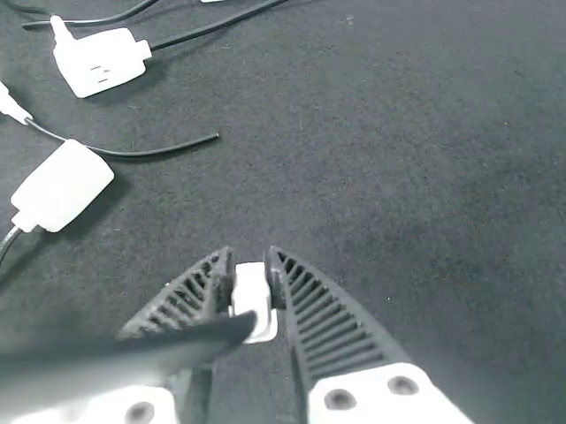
Check which of the sockets at column 62, row 185 and point column 181, row 397 is farther from the camera.
Answer: the sockets at column 62, row 185
Check which of point column 381, row 316 and point column 365, row 396 is farther from the camera.
Answer: point column 381, row 316
Check which of point column 39, row 82 and point column 305, row 219 is farther from the camera.
Answer: point column 39, row 82
How far back from the lens is point column 181, row 185 (cm)?
Answer: 23.7 cm
How far does the camera sit from point column 526, row 63 (cm)?
Answer: 25.4 cm
what is distance between point column 381, row 316 and the sockets at column 62, row 185
[cm]
Answer: 18.3 cm
